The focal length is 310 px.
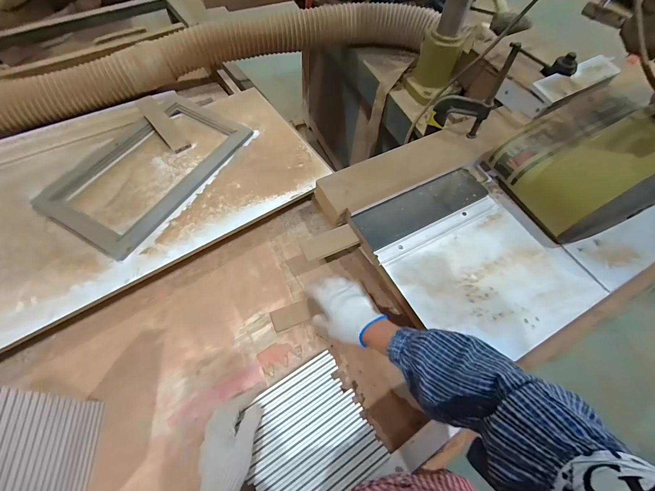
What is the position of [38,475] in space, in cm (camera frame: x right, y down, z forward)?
(-36.7, 29.3, 40.0)

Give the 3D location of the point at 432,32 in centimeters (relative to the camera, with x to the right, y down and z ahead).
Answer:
(25.8, -52.3, 77.2)

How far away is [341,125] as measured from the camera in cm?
149.2

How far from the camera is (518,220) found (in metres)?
0.66

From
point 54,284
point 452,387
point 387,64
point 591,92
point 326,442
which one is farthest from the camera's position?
point 387,64

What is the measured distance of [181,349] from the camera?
23.30 inches

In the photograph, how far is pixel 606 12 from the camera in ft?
1.89

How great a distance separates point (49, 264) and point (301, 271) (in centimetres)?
48.6

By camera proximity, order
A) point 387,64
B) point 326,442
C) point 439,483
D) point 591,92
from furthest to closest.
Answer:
1. point 387,64
2. point 591,92
3. point 326,442
4. point 439,483

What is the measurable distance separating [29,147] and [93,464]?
29.72 inches

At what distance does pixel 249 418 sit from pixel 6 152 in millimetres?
883

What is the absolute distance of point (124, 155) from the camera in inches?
29.21

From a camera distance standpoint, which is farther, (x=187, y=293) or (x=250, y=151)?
(x=250, y=151)

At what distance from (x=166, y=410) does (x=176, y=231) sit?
338 mm

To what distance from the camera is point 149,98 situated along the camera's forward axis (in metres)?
0.83

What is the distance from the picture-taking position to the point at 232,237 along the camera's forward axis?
714mm

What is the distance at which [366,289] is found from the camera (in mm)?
680

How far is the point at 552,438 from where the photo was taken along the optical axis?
0.26m

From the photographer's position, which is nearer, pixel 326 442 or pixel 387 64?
pixel 326 442

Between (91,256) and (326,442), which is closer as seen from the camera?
(326,442)

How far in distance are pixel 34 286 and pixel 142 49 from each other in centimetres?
64.0

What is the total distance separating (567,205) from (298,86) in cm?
183.0

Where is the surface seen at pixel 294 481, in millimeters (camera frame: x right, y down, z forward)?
(-49, 354, 472)
